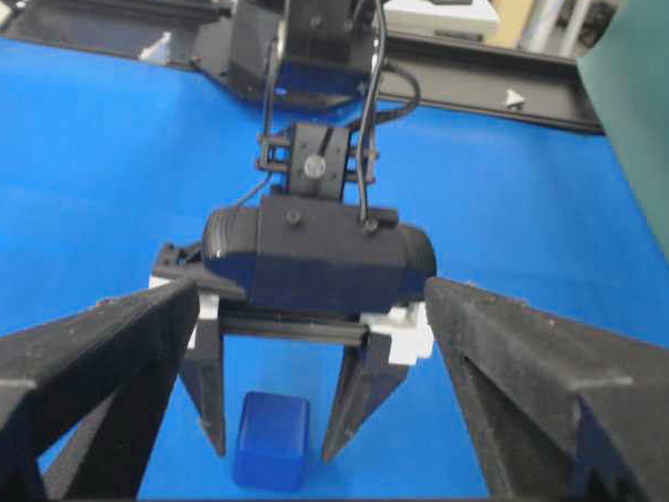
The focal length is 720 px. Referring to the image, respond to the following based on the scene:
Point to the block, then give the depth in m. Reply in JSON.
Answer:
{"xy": [270, 439], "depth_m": 0.395}

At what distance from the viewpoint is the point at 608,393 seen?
0.080 meters

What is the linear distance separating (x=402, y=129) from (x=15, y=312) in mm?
417

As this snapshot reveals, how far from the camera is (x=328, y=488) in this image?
416mm

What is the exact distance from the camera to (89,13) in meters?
0.794

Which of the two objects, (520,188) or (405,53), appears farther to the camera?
(405,53)

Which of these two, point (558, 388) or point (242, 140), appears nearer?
point (558, 388)

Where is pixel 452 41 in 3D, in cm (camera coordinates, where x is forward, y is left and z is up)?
(87.5, -14.2, 25.2)

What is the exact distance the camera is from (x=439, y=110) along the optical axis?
77.4 centimetres

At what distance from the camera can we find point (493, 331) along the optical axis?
11.0 centimetres

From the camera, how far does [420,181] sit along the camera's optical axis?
669 millimetres

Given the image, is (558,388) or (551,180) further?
(551,180)

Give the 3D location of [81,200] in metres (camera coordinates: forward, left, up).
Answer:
(0.560, 0.197, 0.039)

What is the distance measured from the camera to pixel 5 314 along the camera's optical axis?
463 millimetres

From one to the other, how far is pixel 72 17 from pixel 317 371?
52.5 cm

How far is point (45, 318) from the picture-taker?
0.468 m

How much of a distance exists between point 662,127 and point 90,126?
52.8 centimetres

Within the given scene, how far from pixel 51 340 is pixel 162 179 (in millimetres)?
521
